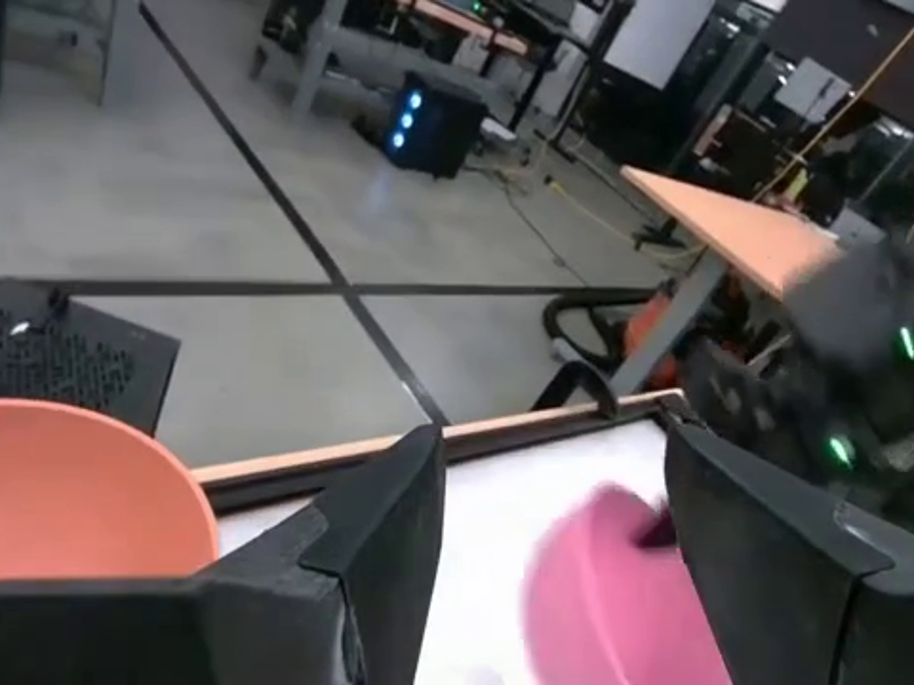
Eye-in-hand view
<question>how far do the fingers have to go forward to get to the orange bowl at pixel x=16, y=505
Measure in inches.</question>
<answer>Along where the gripper points, the separation between its tips and the orange bowl at pixel x=16, y=505 is 4.7 inches.</answer>
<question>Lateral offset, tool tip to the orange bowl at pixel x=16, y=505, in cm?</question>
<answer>The side offset from the fingertips to the orange bowl at pixel x=16, y=505 works out to 21.2 centimetres left.</answer>
